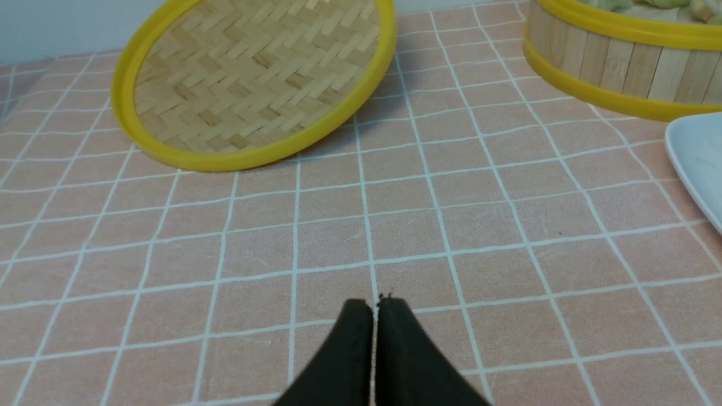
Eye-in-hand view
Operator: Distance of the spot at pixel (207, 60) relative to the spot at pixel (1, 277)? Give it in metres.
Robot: approx. 0.250 m
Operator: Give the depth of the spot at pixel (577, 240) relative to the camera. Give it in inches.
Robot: approx. 12.2 in
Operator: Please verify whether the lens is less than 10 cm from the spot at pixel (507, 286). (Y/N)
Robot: N
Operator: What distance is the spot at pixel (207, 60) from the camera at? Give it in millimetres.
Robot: approx. 477 mm
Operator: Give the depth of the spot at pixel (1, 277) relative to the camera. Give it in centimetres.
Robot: approx. 33.2 cm
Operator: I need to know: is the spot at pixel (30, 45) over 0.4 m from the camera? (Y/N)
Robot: Y
